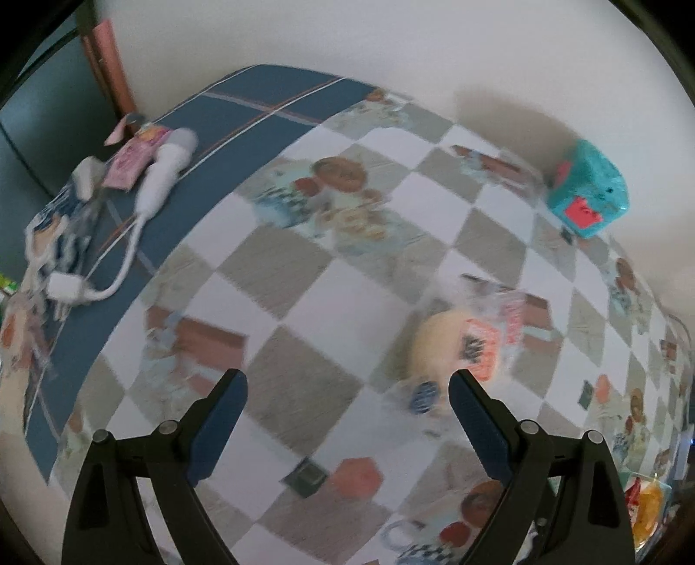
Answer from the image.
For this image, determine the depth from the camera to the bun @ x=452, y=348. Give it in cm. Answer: about 12.7 centimeters
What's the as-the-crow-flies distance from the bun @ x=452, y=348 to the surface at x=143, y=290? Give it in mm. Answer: about 229 millimeters
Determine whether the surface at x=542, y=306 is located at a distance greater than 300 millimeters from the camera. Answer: no
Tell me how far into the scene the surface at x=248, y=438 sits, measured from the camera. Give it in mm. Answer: about 144 millimeters
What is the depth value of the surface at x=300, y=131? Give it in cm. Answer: about 24.7 centimeters
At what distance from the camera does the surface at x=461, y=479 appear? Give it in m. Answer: about 0.138 meters
